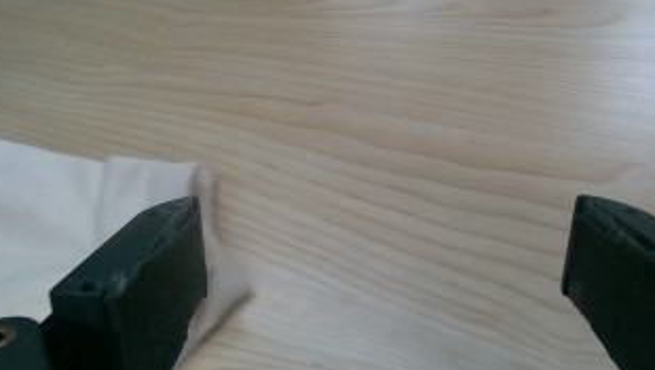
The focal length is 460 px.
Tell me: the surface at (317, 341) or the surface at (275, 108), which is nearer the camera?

surface at (317, 341)

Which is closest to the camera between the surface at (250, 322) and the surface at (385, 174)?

surface at (250, 322)

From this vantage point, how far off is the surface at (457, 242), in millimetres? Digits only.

157

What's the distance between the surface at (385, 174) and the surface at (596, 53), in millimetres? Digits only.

112

